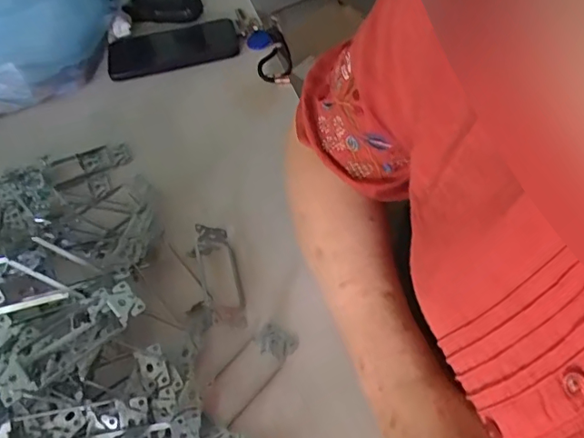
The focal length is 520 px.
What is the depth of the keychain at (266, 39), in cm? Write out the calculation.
Endpoints: (241, 8), (274, 83)
Physical size ≈ 10.7 cm
Size in pixels = √((274 − 241)² + (83 − 8)²) = 82 px
Depth = focal length × physical size / size in pixels = 520 × 10.7 / 82 = 67.9 cm
